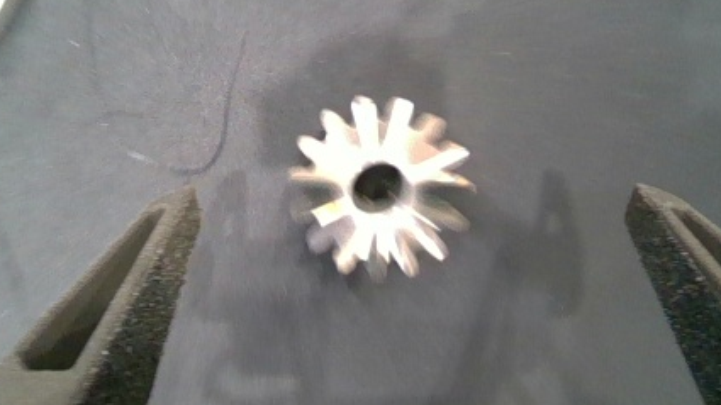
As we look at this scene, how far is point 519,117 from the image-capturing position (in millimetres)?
177

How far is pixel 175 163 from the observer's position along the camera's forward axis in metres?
0.18

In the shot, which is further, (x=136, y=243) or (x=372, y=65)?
(x=372, y=65)

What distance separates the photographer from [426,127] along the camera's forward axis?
147 mm

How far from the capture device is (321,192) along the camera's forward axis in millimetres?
156

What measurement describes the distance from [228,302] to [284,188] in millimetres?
45

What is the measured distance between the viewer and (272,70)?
17.4cm

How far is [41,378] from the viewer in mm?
73

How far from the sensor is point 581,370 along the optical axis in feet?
0.64

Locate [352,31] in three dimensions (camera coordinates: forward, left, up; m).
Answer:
(0.172, 0.003, 0.052)

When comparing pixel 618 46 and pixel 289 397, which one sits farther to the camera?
pixel 289 397

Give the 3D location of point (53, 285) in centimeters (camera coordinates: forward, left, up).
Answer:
(18.8, 10.6, -2.9)

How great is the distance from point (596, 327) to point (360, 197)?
10.0cm

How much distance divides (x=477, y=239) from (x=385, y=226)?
45mm

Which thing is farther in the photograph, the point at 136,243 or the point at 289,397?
the point at 289,397

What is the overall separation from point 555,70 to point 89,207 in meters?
0.16

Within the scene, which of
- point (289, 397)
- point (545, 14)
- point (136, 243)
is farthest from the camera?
point (289, 397)

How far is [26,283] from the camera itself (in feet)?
0.62

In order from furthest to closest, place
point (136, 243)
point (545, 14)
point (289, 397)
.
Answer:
point (289, 397) > point (545, 14) > point (136, 243)

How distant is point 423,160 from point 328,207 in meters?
0.03

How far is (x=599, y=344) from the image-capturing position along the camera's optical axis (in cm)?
19.2

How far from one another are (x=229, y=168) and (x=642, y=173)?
135mm

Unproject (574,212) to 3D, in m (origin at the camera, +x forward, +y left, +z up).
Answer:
(0.183, -0.071, -0.004)
